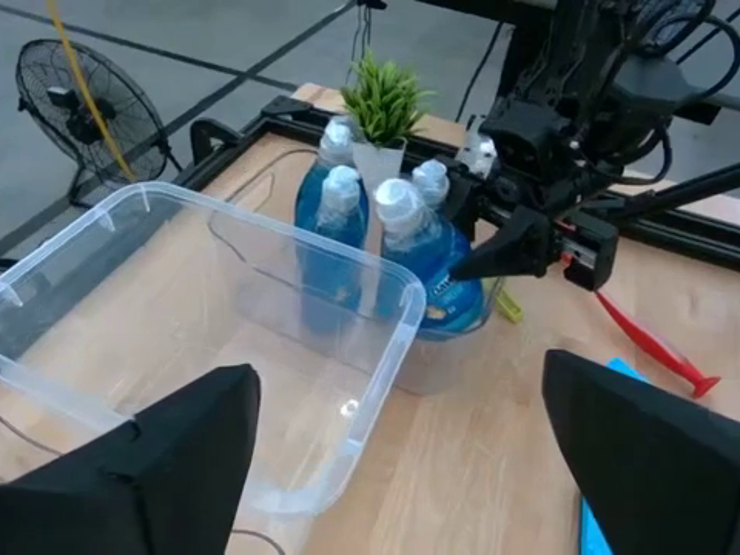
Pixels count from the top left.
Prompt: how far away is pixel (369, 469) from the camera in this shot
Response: The camera is 1.3 feet from pixel (369, 469).

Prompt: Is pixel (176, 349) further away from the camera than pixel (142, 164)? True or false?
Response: false

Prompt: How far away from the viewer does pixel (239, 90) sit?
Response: Roughly 8.8 feet from the viewpoint.

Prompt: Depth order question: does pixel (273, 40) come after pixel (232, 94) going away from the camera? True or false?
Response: true

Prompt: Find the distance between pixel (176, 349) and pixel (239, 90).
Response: It's about 8.3 feet.

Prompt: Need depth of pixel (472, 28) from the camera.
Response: About 11.3 feet.

